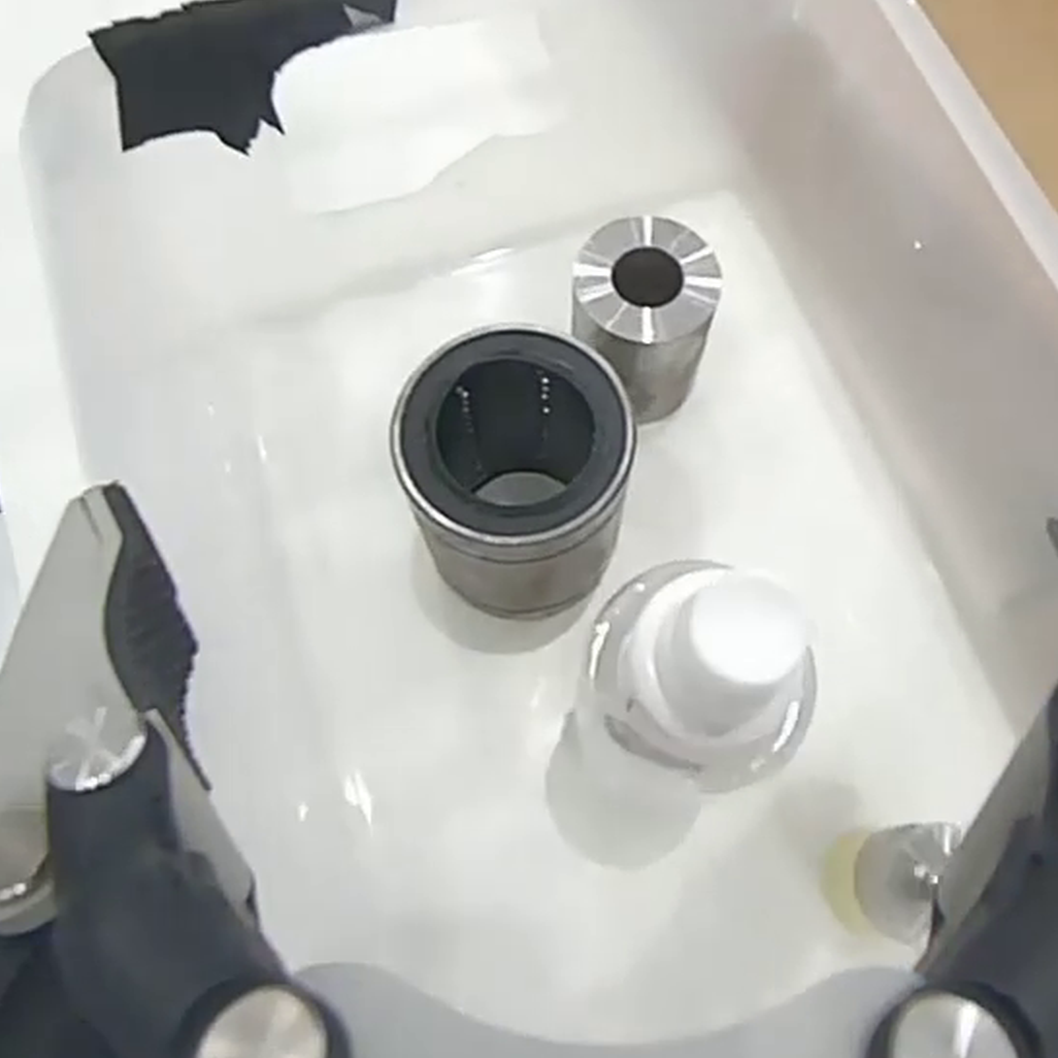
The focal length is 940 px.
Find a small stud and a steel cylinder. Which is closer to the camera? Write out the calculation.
Small stud: pixel (899, 876), depth ≈ 19.1 cm
Steel cylinder: pixel (649, 315), depth ≈ 23.4 cm
Comparison: 19.1 < 23.4
Answer: small stud
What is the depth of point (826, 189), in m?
0.27
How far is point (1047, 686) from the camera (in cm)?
23.2
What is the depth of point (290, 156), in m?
0.23
